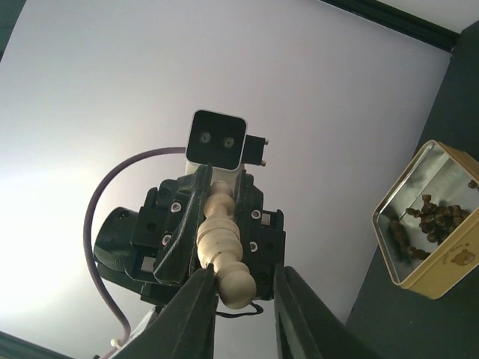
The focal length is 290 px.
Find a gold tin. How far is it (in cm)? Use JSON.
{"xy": [439, 171], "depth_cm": 50.4}
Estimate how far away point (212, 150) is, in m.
0.219
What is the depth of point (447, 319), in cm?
38.7
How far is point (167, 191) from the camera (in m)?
0.199
